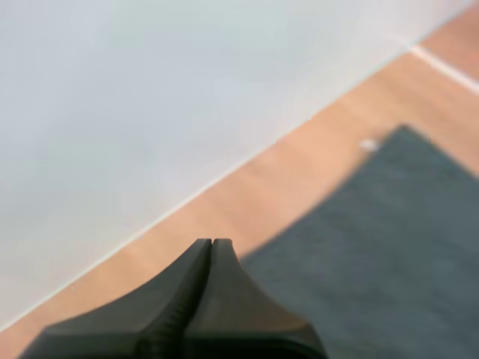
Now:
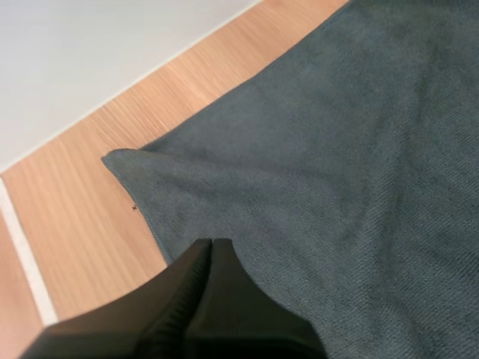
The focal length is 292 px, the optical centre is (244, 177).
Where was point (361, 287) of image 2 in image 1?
out of view
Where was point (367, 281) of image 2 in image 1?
out of view
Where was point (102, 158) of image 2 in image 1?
out of view
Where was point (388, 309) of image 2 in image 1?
out of view
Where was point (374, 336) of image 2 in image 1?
out of view
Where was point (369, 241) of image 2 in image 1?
out of view
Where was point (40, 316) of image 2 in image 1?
out of view
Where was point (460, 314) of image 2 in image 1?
out of view
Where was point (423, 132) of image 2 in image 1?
out of view
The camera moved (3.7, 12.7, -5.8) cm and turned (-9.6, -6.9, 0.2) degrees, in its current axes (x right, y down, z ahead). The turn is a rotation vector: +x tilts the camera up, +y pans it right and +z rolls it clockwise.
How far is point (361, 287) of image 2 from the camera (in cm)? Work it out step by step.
Match in image 1: out of view, so can't triangulate
Estimated depth ~ 20.9 cm
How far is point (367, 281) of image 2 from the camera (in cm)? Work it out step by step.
Match in image 1: out of view, so can't triangulate
Estimated depth ~ 20.9 cm
